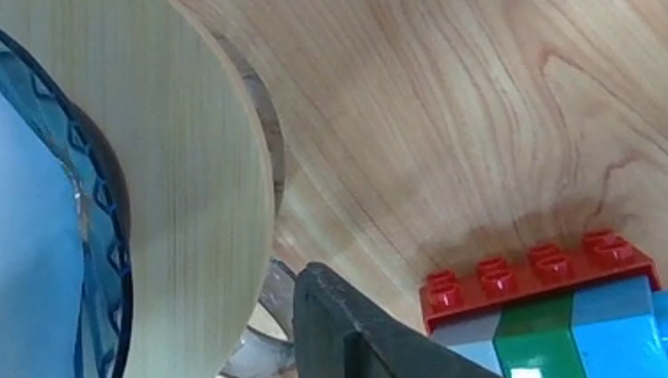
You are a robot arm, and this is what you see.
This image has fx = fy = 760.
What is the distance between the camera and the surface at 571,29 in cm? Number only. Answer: 25.2
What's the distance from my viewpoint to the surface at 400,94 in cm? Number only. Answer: 25.8
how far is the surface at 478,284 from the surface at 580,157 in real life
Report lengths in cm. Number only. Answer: 5.2
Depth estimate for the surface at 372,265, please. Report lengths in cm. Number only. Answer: 26.8
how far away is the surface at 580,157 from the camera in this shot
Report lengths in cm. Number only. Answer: 25.8
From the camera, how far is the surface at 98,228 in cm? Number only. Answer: 10.8
